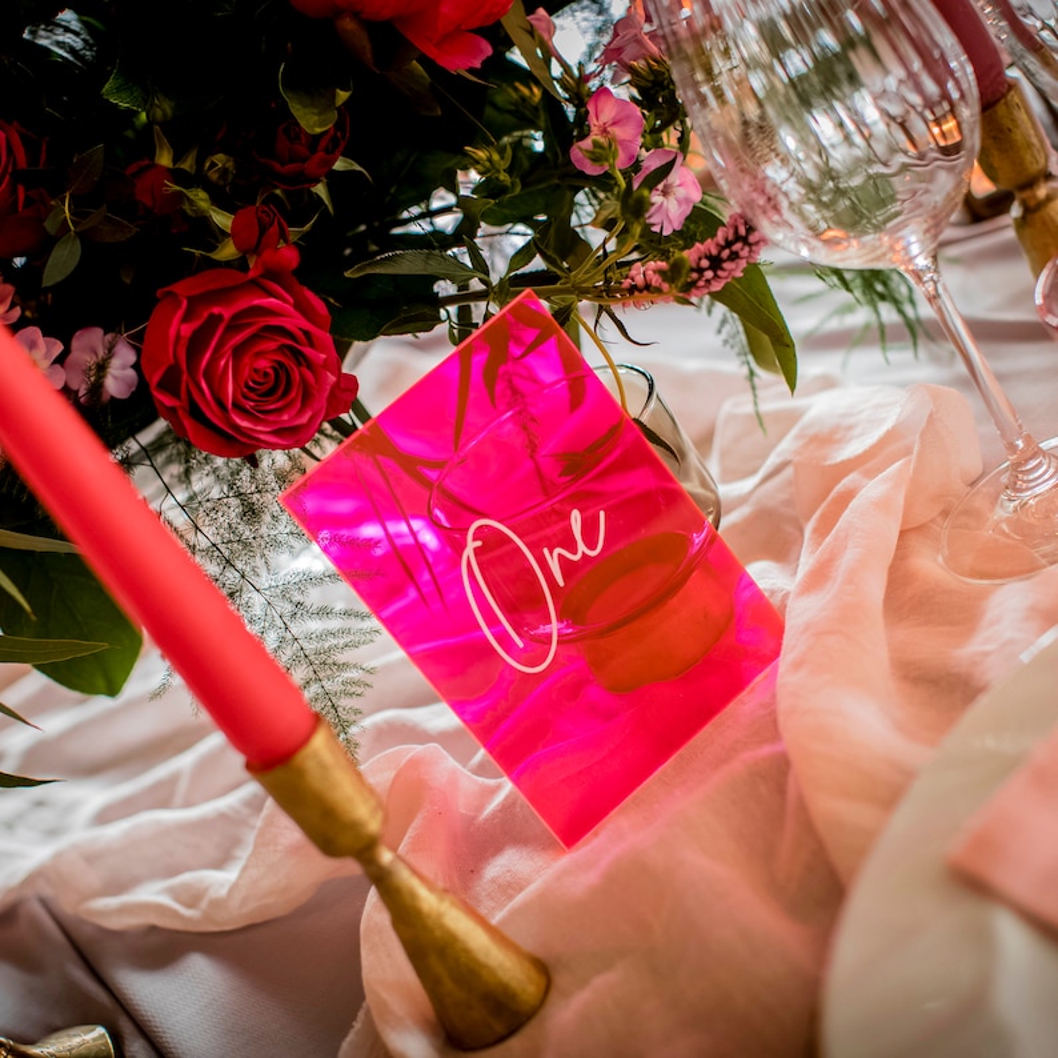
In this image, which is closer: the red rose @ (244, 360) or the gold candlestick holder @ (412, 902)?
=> gold candlestick holder
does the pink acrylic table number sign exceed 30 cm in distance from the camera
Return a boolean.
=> True
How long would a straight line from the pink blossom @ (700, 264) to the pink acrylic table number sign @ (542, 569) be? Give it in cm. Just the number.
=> 13.5
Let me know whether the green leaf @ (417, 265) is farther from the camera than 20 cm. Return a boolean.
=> True
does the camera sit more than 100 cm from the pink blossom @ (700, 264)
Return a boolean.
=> False
